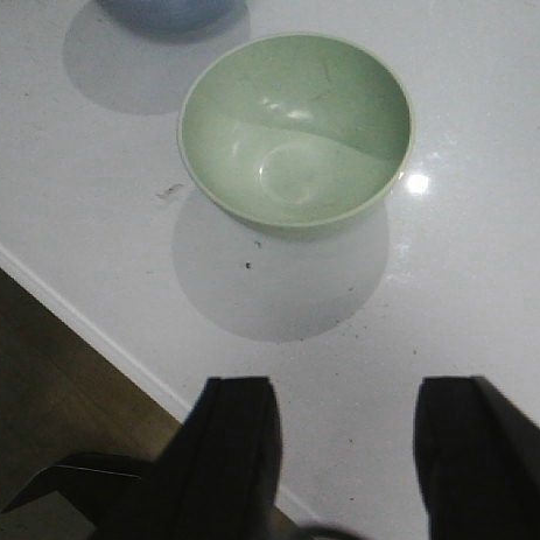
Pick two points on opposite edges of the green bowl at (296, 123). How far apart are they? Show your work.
Actual size ≈ 12.9 cm
Opposite edges: (178, 140), (411, 121)
Apparent size = √((411 - 178)² + (140 - 121)²) = 234 px
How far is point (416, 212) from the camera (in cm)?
37.0
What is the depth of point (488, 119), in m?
0.401
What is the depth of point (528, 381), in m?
0.327
